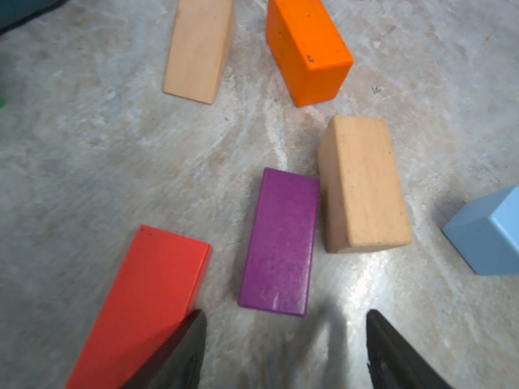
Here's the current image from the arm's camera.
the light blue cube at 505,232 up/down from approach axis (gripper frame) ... 23 millimeters up
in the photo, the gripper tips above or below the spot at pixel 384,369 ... Above
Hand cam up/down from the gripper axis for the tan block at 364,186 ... Up
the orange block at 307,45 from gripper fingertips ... 125 millimeters
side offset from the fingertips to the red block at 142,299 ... 53 millimeters left
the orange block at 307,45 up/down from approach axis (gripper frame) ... 97 millimeters up
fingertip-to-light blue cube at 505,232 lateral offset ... 101 millimeters right
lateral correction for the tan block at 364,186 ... 34 millimeters right
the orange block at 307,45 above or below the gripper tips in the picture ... Above
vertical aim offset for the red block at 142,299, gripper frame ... 16 millimeters up
